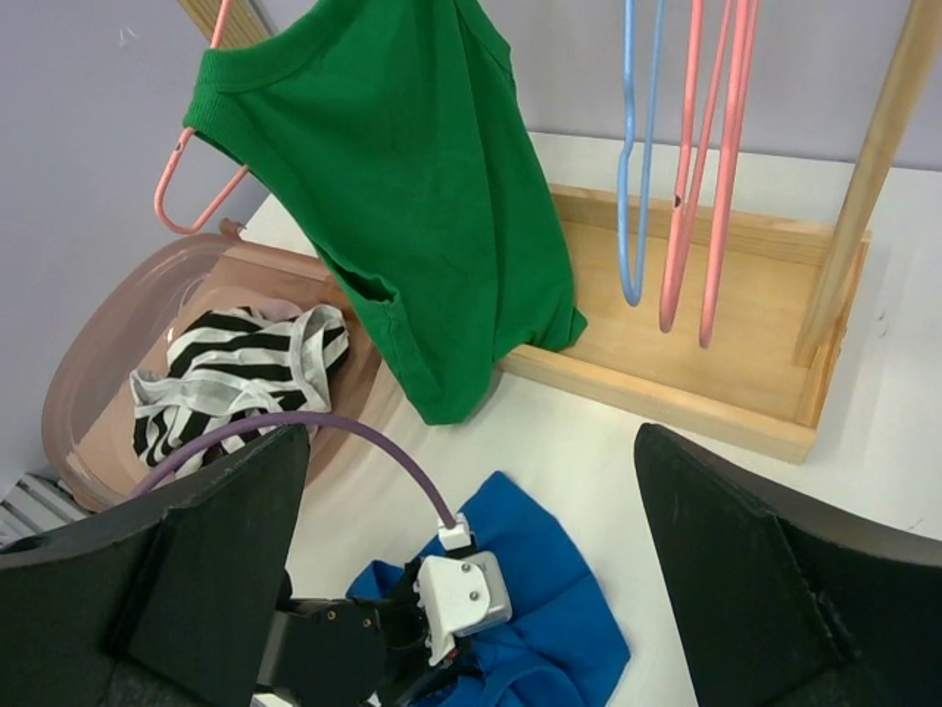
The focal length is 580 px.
Determine whether the green garment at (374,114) is within 19 cm of the end-effector fingertips.
Answer:
No.
